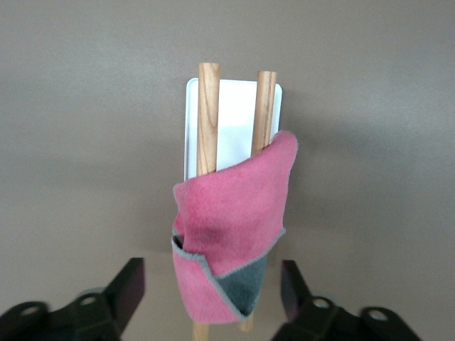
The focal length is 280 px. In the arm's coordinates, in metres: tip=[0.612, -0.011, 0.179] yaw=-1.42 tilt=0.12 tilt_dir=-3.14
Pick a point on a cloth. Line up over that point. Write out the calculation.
Cloth: at (228, 224)
Going straight down, the gripper lands at: (217, 241)
Gap right in the image ~ 0.008 m
Gap up in the image ~ 0.012 m
Image right, in the arm's axes = (cos(yaw), sin(yaw)) = (cos(-1.42), sin(-1.42)) = (0.150, -0.989)
Image up, in the arm's axes = (-sin(yaw), cos(yaw)) = (0.989, 0.150)
Move = gap right * image right + gap up * image up = 0.008 * (0.150, -0.989) + 0.012 * (0.989, 0.150) = (0.013, -0.006) m
Target = tip + move = (0.612, -0.011) + (0.013, -0.006) = (0.625, -0.017) m
Length of the move = sqrt(0.013**2 + (-0.006)**2) = 0.014 m
Lined up already (within 0.02 m)? 0.014 < 0.02, so yes
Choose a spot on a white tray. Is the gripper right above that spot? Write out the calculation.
White tray: at (237, 94)
Going straight down, the gripper lands at: (217, 241)
Gap right in the image ~ 0.018 m
Gap up in the image ~ 0.119 m
Image right, in the arm's axes = (cos(yaw), sin(yaw)) = (cos(-1.42), sin(-1.42)) = (0.150, -0.989)
Image up, in the arm's axes = (-sin(yaw), cos(yaw)) = (0.989, 0.150)
Move = gap right * image right + gap up * image up = 0.018 * (0.150, -0.989) + 0.119 * (0.989, 0.150) = (0.120, 0.000) m
Target = tip + move = (0.612, -0.011) + (0.120, 0.000) = (0.732, -0.011) m
Length of the move = sqrt(0.120**2 + 0.000**2) = 0.120 m
Lined up (within 0.02 m)? 0.120 >= 0.02, so no
